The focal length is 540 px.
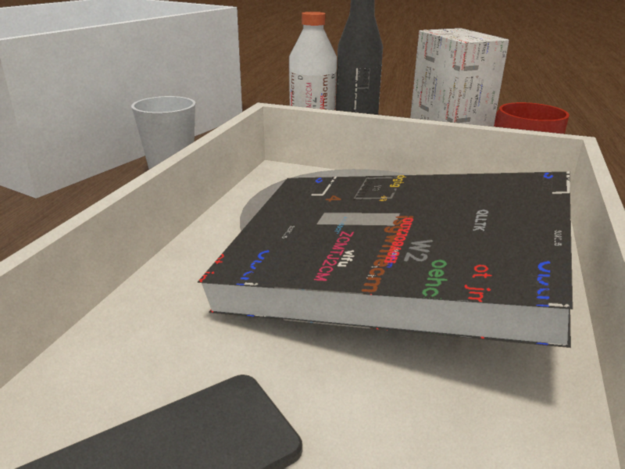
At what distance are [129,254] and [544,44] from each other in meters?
1.518

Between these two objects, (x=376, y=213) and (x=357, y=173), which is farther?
(x=357, y=173)

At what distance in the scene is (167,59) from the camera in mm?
726

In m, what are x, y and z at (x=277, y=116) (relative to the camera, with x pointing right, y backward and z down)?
(-0.044, -0.683, -0.150)

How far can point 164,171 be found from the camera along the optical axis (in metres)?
0.492

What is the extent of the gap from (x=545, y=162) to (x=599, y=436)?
35.9cm

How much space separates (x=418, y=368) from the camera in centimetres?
37.1

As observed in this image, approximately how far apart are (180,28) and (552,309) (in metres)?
0.622

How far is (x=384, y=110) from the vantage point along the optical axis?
3.100 ft

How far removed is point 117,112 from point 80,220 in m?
0.317

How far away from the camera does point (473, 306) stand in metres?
0.320

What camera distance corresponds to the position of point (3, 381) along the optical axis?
35.1cm

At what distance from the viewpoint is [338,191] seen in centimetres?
47.6

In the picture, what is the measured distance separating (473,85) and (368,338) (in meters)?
0.377

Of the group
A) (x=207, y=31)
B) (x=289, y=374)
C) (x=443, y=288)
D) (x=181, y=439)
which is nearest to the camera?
(x=181, y=439)

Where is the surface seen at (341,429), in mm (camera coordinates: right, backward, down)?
(17, -324, 117)

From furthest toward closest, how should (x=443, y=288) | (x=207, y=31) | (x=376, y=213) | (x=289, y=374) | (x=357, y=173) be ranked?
1. (x=207, y=31)
2. (x=357, y=173)
3. (x=376, y=213)
4. (x=289, y=374)
5. (x=443, y=288)

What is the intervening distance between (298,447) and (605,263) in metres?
0.270

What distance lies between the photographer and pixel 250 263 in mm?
402

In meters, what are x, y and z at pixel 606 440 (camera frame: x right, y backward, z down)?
(0.174, -0.319, 0.122)

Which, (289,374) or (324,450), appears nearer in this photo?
(324,450)

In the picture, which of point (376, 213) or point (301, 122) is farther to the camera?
point (301, 122)

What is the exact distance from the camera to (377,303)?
34.6 cm
